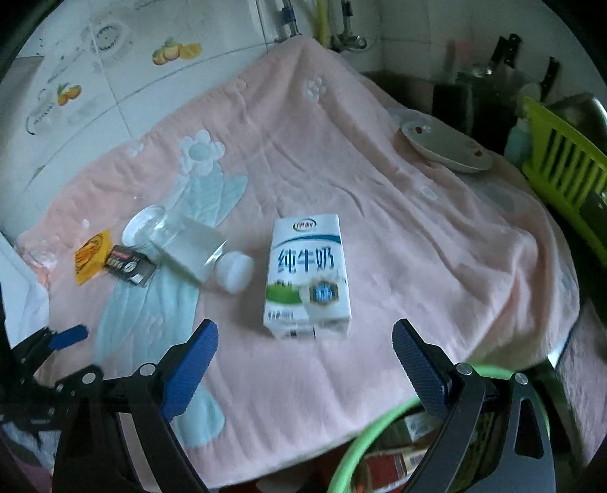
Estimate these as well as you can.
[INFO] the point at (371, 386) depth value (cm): 15.6
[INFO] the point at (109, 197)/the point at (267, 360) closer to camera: point at (267, 360)
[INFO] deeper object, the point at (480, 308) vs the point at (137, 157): point at (137, 157)
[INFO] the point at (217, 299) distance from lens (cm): 23.0
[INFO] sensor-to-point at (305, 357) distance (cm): 18.1
